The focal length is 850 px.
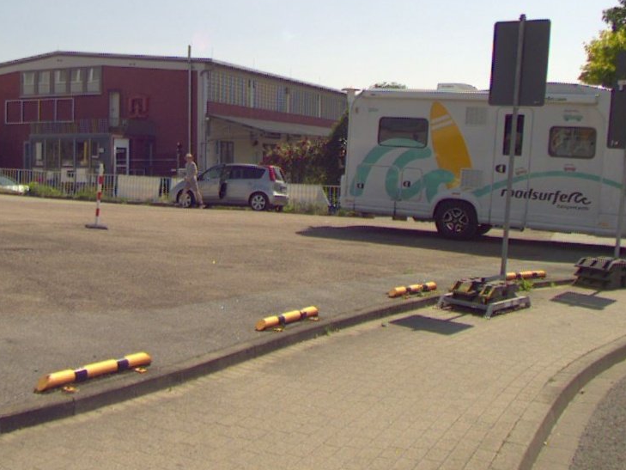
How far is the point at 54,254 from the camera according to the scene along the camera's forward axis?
28.9 feet

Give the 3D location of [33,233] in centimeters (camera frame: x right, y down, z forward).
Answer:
(-341, 0, 1007)

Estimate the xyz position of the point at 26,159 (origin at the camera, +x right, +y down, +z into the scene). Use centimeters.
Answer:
(-1887, -469, 5405)

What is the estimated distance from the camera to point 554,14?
965cm

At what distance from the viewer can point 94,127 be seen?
2043 inches

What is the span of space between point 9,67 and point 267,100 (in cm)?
1750

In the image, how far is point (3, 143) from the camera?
54.5 meters

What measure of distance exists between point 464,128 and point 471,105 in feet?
1.32

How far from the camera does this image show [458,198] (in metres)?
16.5

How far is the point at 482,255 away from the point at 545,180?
291 centimetres

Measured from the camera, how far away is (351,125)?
16.9 meters

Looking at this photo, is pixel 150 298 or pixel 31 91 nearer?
pixel 150 298

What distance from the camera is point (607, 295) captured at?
11013 mm

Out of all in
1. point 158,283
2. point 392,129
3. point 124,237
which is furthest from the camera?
point 392,129

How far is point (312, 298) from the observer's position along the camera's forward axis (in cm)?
834

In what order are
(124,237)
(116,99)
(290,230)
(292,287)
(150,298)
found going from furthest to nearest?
(116,99) > (290,230) > (124,237) > (292,287) > (150,298)

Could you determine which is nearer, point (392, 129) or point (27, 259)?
point (27, 259)

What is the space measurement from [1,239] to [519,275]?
6311 millimetres

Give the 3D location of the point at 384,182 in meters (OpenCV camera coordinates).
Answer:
(1.29, -0.96, 16.87)

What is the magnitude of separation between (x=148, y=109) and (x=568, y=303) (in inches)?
1685

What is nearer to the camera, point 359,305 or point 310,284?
point 359,305

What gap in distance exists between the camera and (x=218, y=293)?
8114 millimetres

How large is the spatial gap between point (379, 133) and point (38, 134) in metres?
35.4
